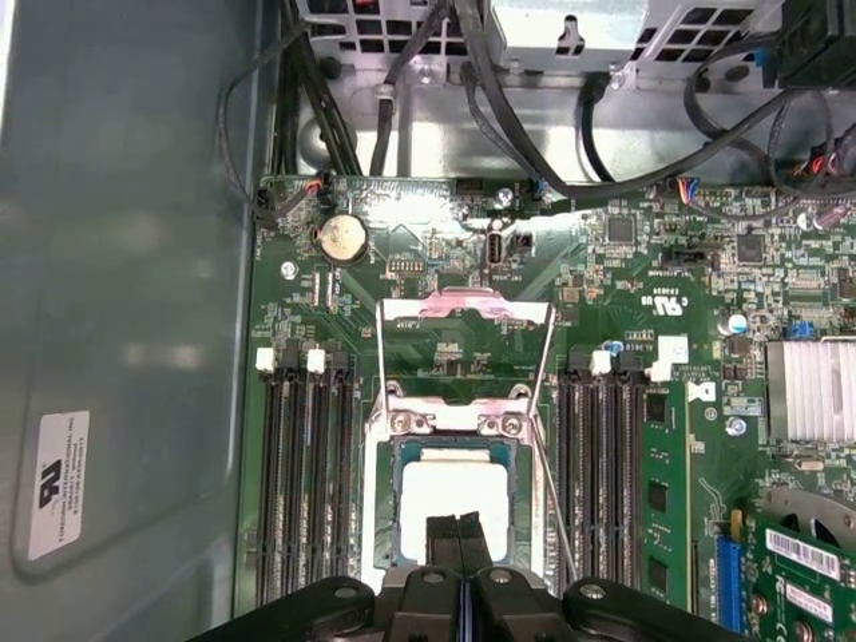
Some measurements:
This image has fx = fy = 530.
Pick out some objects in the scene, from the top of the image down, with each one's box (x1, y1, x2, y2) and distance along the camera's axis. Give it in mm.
- black cable: [369, 0, 448, 177], 255 mm
- black cable: [455, 0, 802, 199], 225 mm
- black cable: [282, 0, 361, 175], 249 mm
- black cable: [217, 21, 308, 221], 220 mm
- black cable: [683, 35, 777, 181], 227 mm
- black cable: [578, 72, 615, 182], 250 mm
- green expansion card: [235, 178, 856, 641], 216 mm
- metal cpu socket bracket: [361, 288, 555, 586], 221 mm
- silver heat sink: [766, 341, 856, 443], 219 mm
- black ram slot: [329, 353, 353, 576], 224 mm
- black ram slot: [280, 369, 306, 594], 224 mm
- black ram slot: [614, 372, 643, 587], 222 mm
- black ram slot: [257, 373, 282, 606], 217 mm
- black ram slot: [306, 373, 330, 583], 223 mm
- black ram slot: [598, 374, 622, 580], 223 mm

